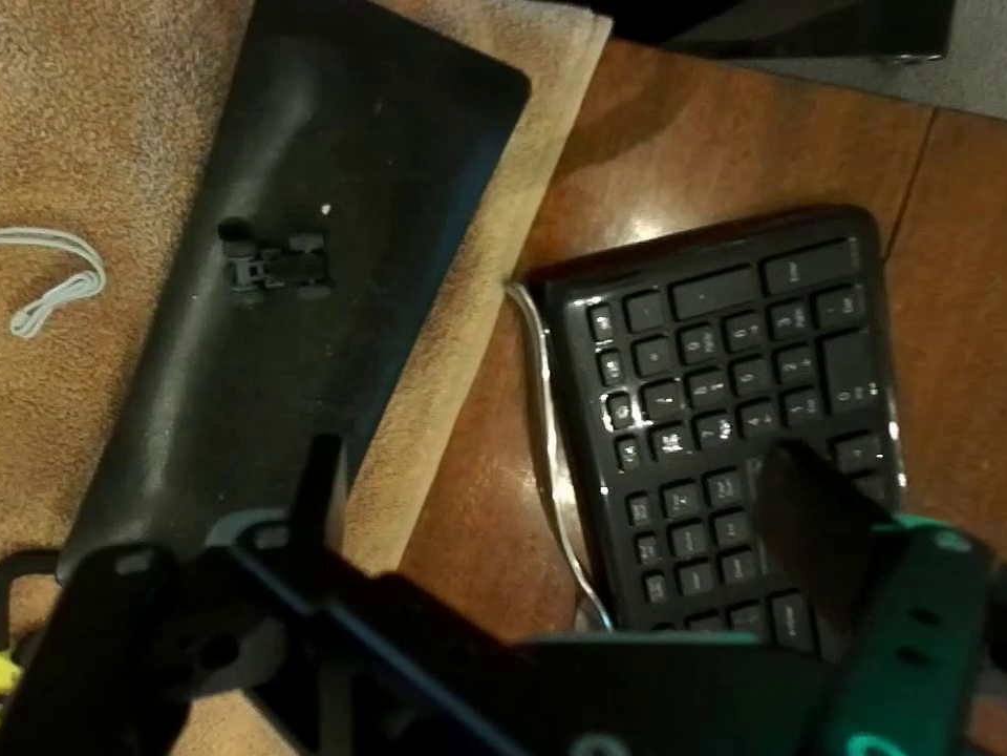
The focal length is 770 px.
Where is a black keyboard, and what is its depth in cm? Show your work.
Pixel: (716, 323)
Edges: (575, 479), (894, 420)
Apparent size = sqrt((894 - 575)^2 + (479 - 420)^2) = 324 px
Actual size ≈ 13.6 cm
Distance = focal length * actual size / apparent size = 770 * 13.6 / 324 = 32.3 cm
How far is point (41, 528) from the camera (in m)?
0.34
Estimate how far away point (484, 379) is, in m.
0.34
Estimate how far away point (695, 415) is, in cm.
32.0
